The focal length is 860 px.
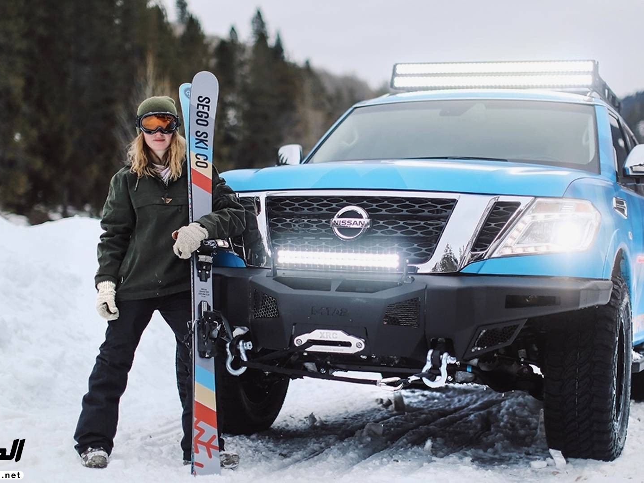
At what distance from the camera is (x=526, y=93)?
5.46m

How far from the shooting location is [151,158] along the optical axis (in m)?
4.25

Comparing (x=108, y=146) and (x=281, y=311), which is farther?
(x=108, y=146)

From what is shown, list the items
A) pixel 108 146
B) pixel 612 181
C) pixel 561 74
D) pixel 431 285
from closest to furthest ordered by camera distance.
1. pixel 431 285
2. pixel 612 181
3. pixel 561 74
4. pixel 108 146

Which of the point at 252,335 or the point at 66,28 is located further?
the point at 66,28

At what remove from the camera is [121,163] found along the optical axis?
40527mm

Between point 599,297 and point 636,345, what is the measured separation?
1.90m

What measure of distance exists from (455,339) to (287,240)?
3.02 ft

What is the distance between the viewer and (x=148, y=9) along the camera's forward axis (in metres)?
52.2

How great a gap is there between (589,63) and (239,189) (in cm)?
298

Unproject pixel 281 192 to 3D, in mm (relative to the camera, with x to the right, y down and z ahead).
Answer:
(-196, -237, 4114)

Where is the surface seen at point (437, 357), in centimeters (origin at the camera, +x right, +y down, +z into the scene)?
(50, 51, 372)

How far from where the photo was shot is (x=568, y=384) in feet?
13.1

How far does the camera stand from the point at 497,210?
3.73 m

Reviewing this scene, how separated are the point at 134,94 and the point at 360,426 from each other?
3802 centimetres

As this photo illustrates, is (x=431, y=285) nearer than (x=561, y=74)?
Yes

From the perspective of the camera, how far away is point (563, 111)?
5.20 m

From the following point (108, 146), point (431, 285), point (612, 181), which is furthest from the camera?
point (108, 146)

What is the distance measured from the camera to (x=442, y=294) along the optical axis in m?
3.61

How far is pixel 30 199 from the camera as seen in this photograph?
3896 cm

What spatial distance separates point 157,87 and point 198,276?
33684mm

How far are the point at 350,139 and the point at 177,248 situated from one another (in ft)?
6.53

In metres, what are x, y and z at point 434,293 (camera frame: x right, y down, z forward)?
(0.48, 0.22, 3.62)
